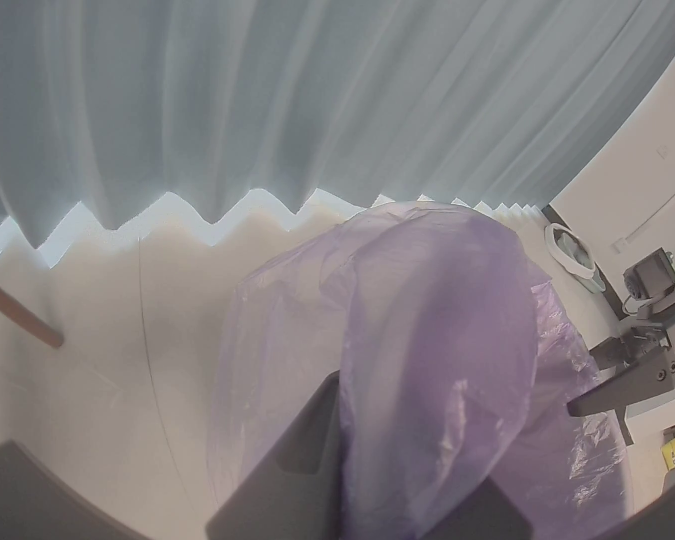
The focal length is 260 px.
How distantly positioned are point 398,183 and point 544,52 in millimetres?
571

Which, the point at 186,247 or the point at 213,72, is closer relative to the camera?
the point at 213,72

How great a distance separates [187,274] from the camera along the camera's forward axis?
1.621 feet

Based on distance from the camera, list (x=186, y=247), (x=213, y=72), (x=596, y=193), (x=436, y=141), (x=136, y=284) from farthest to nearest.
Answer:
(x=596, y=193)
(x=436, y=141)
(x=186, y=247)
(x=136, y=284)
(x=213, y=72)

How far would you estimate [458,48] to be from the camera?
37.5 cm

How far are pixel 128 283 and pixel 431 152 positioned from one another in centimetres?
78.8

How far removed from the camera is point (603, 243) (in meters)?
1.29

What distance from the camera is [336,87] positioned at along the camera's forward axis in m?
0.39

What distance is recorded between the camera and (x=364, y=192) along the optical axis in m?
0.70

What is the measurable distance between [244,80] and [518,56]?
64.0 cm

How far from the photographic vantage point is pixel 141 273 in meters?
0.46

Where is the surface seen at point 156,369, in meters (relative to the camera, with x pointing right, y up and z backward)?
(-0.307, -0.172, -0.387)

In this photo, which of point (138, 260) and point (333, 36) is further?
point (138, 260)

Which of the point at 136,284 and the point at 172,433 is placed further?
the point at 136,284

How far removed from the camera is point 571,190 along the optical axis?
1.35 meters

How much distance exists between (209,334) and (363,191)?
0.52m

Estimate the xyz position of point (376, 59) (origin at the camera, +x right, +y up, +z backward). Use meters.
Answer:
(0.068, 0.404, -0.401)

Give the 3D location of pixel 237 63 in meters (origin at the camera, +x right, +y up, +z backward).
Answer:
(-0.146, 0.278, -0.282)

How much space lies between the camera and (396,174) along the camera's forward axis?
695 mm

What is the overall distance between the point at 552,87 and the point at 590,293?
1.41m

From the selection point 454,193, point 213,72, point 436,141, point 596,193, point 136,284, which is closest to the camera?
point 213,72

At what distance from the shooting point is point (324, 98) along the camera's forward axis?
418 millimetres

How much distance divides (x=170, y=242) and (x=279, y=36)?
45.1cm
